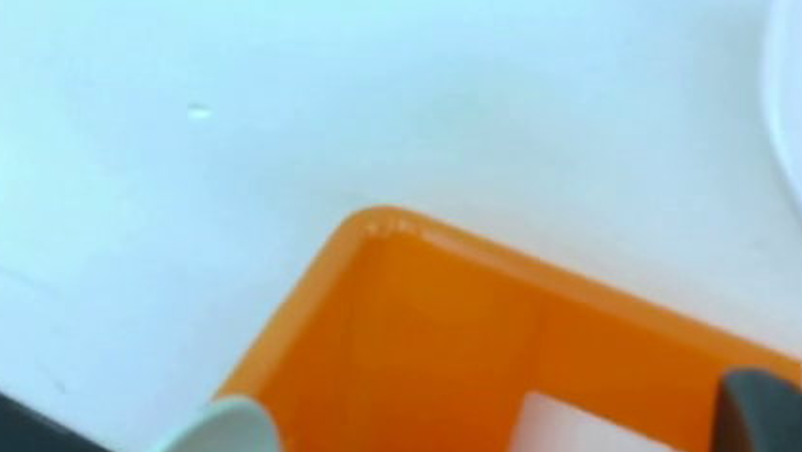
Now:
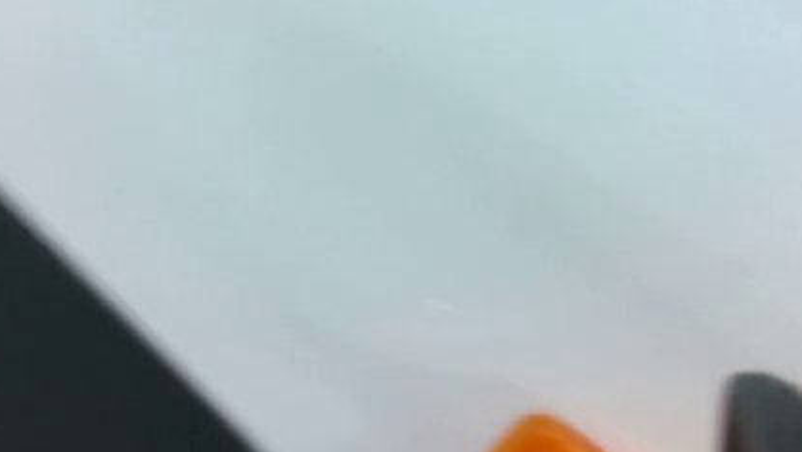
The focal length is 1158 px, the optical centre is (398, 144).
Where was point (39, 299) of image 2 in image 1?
out of view
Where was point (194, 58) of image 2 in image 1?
out of view
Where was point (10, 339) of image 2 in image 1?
out of view
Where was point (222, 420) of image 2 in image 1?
out of view
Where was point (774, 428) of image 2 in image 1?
on the gripper
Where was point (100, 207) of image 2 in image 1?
out of view
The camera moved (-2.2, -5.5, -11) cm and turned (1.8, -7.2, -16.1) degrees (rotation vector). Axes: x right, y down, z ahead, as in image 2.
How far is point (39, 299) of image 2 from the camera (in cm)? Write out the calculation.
In image 1: out of view, so can't triangulate
Depth by eye ~ 45.0 cm
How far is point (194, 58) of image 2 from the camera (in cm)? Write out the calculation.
In image 1: out of view, so can't triangulate
Depth by eye ~ 41.0 cm
